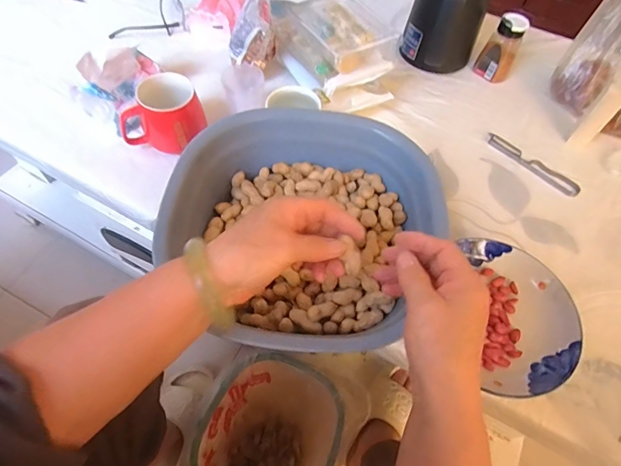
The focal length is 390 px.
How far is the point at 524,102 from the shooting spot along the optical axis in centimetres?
70.4

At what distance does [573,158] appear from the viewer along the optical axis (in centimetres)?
63.9

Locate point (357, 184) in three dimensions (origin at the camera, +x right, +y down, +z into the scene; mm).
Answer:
(64, -66, 535)

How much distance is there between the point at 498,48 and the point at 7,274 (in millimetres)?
1380

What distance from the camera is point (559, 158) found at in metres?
0.640

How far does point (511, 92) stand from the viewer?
719mm

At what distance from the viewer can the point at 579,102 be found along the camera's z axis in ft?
2.215

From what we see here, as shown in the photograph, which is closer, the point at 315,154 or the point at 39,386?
the point at 39,386

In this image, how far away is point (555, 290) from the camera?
18.67 inches

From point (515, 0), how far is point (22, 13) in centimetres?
170.5

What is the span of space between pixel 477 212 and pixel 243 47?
1.484 ft

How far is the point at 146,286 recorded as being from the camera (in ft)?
0.909

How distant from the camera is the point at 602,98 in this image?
594 mm

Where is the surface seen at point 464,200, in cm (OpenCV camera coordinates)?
(22.8, -4.8, 58.2)

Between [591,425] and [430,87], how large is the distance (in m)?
0.567

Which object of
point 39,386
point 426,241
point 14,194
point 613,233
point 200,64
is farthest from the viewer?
point 14,194

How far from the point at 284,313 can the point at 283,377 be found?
49.0 cm

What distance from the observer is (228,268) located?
280 mm

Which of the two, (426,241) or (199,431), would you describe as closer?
(426,241)

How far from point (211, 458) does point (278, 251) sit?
1.668 feet

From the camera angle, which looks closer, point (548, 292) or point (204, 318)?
point (204, 318)

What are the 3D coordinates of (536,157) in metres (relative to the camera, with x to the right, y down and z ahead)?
(0.365, -0.122, 0.639)

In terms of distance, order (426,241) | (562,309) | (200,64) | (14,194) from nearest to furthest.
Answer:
1. (426,241)
2. (562,309)
3. (200,64)
4. (14,194)
